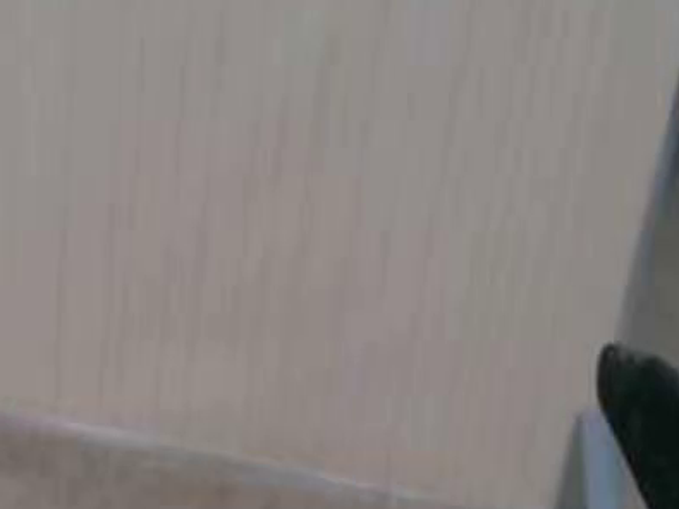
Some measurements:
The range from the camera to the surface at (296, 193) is 86.6 centimetres.
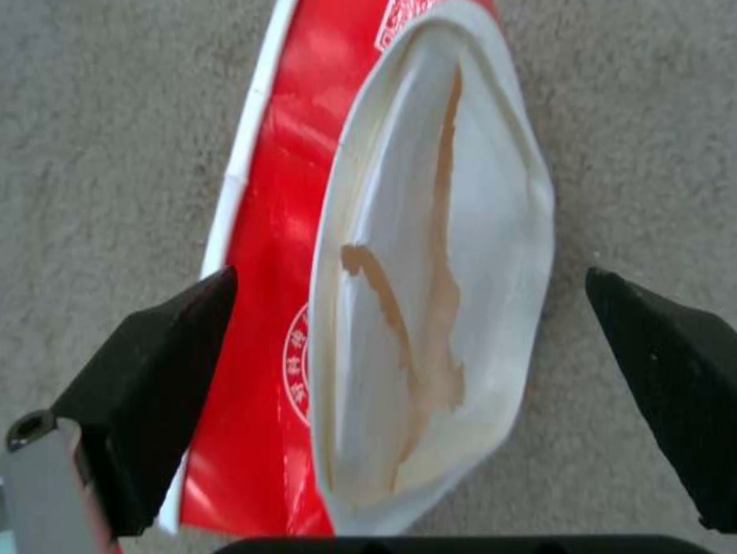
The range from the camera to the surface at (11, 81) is 17.8 centimetres.
